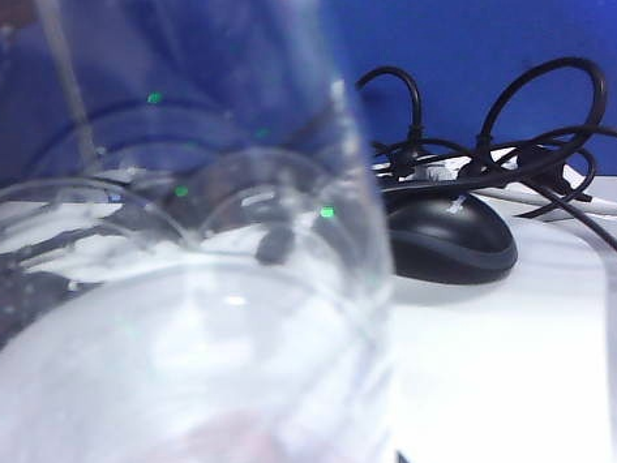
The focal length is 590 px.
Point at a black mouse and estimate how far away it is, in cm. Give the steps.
Position in the image: (449, 239)
Opposite edges: (390, 240), (512, 237)
Apparent span = √((512 − 390)² + (240 − 237)²) = 122 px
Real span ≈ 5.7 cm
Depth = focal length × real span ÷ apparent span = 590 × 5.7 ÷ 122 = 27.6 cm
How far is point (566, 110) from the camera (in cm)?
42.7
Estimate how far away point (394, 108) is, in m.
0.503
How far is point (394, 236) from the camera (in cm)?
29.8
